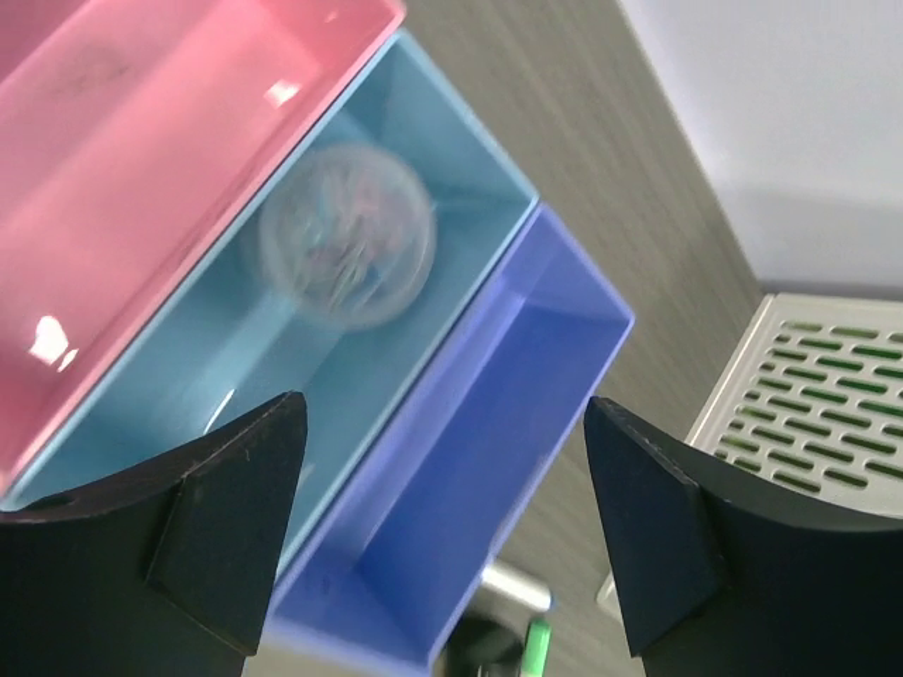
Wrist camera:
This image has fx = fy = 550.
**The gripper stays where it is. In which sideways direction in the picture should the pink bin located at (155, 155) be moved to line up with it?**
right

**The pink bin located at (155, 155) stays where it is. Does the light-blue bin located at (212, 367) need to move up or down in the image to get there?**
up

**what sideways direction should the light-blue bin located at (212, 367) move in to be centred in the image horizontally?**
right

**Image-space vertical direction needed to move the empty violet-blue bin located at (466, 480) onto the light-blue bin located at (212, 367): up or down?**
up

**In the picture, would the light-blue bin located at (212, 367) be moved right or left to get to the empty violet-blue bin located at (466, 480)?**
right

